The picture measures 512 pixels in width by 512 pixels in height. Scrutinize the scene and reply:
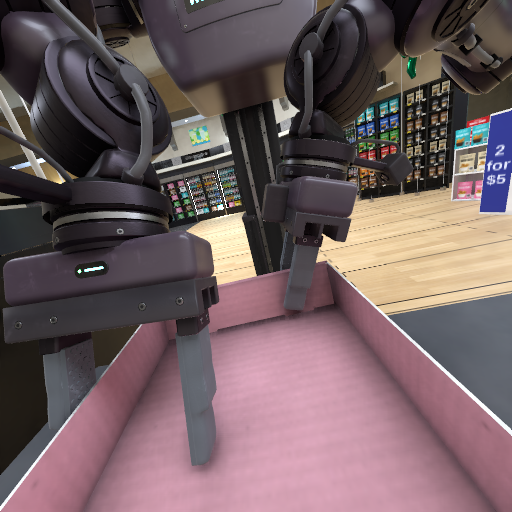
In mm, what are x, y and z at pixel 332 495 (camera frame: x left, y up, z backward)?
(-37, -116, -100)

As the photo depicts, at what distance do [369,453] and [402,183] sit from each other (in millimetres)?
6422

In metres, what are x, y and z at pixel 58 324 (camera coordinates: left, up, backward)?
(0.108, -0.037, -0.113)

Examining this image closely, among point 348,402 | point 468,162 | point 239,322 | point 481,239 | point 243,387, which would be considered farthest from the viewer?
point 468,162

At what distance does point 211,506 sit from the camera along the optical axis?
0.348 feet

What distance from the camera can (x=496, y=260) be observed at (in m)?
1.685

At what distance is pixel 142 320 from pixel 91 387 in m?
0.078

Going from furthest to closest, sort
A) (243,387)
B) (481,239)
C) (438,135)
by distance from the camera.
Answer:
(438,135), (481,239), (243,387)

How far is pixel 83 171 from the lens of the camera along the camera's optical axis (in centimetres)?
14.1

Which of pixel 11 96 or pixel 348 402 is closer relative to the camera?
pixel 348 402

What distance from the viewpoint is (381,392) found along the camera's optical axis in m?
0.139

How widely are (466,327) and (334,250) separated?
2.630 meters

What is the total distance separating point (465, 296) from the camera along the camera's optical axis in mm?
1388

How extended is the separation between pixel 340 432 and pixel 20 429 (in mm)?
615

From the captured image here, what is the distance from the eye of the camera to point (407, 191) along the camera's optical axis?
5.096 meters

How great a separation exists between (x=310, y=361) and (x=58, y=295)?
7.03 inches

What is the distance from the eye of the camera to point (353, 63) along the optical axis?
0.149 meters

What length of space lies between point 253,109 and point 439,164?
613.7 centimetres

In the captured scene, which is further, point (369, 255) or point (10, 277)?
point (369, 255)

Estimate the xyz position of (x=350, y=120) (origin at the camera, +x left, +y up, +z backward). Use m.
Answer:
(-0.090, 0.129, -0.198)

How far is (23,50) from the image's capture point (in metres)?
0.103

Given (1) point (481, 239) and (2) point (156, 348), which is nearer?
(2) point (156, 348)

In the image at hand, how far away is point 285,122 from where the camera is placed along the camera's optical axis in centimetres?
725.6
